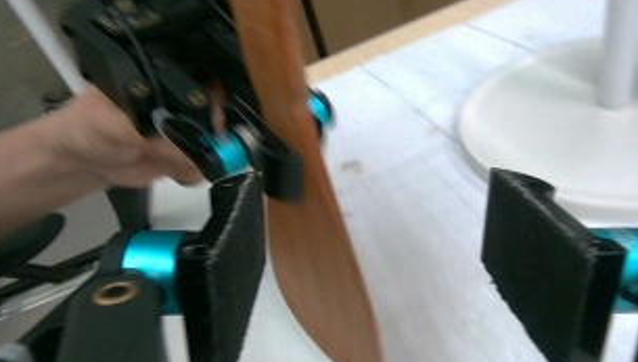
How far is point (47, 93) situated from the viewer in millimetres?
2463

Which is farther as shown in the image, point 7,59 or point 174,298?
point 7,59

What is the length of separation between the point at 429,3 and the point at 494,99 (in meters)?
1.81

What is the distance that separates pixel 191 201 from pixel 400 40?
332 millimetres

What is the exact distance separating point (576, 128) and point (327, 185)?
22.2 cm

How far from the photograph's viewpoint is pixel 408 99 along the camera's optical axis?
1.345ft

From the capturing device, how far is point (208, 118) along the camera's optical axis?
0.551ft

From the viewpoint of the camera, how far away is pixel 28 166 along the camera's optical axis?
279 millimetres

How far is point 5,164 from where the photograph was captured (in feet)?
0.93

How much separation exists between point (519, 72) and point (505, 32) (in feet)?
0.36

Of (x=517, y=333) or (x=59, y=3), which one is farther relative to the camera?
(x=59, y=3)

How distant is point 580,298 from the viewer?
0.07m

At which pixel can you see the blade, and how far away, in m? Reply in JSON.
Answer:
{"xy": [314, 220], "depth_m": 0.160}

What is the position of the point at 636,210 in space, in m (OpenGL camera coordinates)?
(0.165, -0.015, -0.230)

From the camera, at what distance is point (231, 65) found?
7.83 inches

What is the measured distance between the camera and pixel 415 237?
0.908ft

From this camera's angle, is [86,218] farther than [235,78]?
Yes

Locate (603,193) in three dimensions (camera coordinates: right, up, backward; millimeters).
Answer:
(155, -7, -243)
